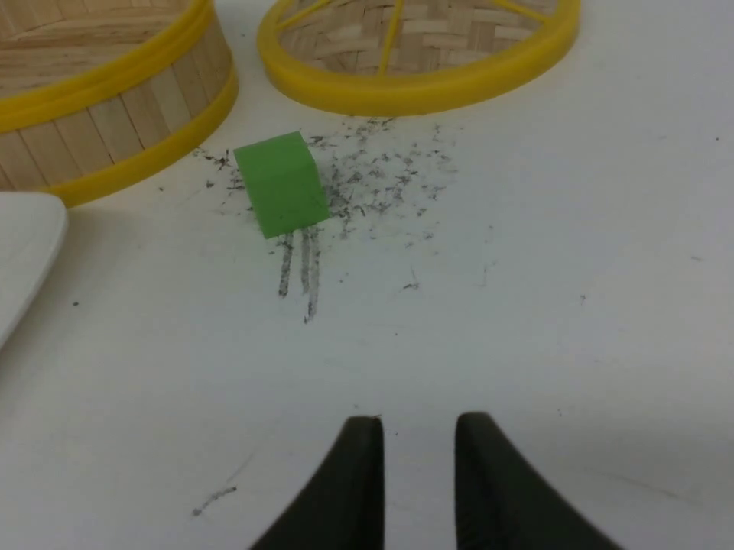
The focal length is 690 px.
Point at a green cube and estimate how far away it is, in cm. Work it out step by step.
Position in the image: (283, 184)
Endpoints: (268, 139), (298, 229)
Apparent span = sqrt((298 - 268)^2 + (229 - 139)^2) = 95 px
Physical span: about 4.7 cm
Depth = focal length * physical span / apparent span = 690 * 4.7 / 95 = 34.1 cm
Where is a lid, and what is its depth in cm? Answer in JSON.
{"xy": [419, 46], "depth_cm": 42.9}
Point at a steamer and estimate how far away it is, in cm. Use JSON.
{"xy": [45, 92], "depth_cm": 35.3}
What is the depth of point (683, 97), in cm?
39.7
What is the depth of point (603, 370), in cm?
26.8
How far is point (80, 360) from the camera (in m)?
0.307
